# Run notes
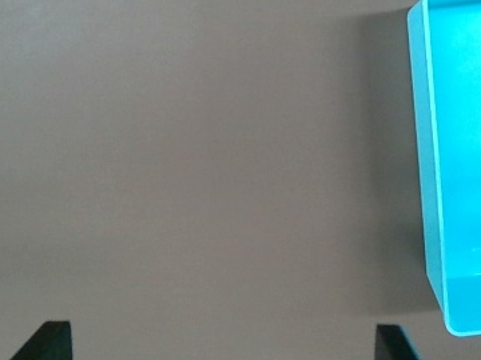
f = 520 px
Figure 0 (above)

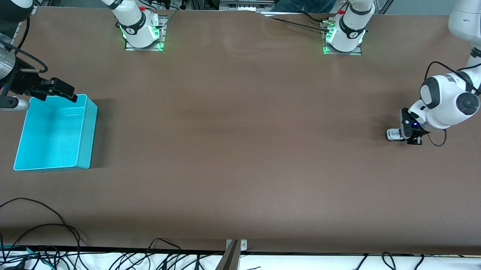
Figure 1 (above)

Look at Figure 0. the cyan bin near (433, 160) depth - 44.7 cm.
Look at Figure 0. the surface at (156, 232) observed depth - 58.1 cm.
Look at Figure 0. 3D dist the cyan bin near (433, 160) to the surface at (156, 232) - 30.3 cm.
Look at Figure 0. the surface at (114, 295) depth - 60.0 cm.
